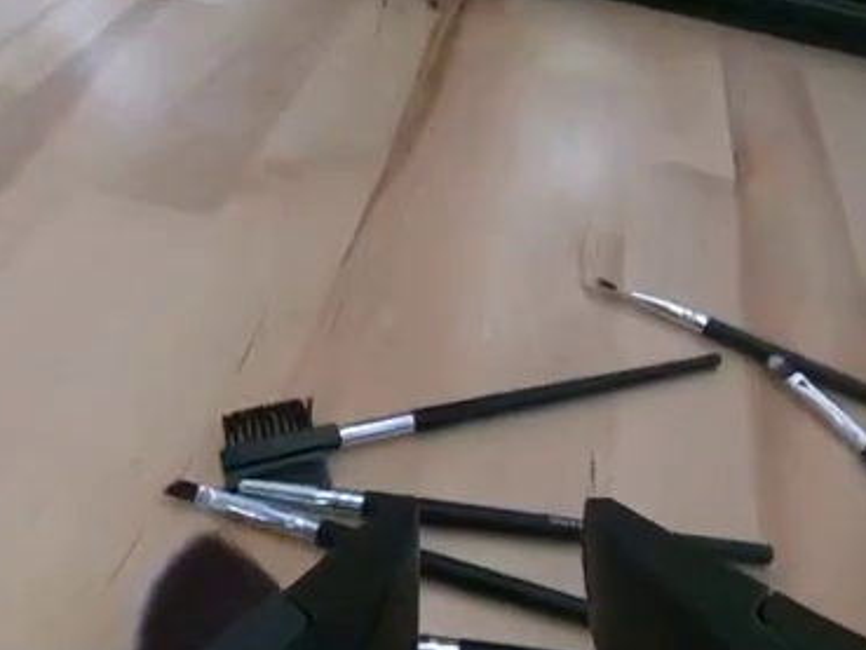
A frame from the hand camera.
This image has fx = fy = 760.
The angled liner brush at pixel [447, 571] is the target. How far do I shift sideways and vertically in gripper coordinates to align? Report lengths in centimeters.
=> Left 0.8 cm, down 4.1 cm.
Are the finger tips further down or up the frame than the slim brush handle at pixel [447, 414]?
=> Down.
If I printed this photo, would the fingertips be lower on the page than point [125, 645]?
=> No.
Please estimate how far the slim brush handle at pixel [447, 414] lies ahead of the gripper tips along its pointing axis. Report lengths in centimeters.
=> About 9.7 cm.
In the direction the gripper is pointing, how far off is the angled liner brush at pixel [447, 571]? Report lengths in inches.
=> About 2.2 in.
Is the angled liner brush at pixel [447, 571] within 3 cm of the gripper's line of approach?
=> No.
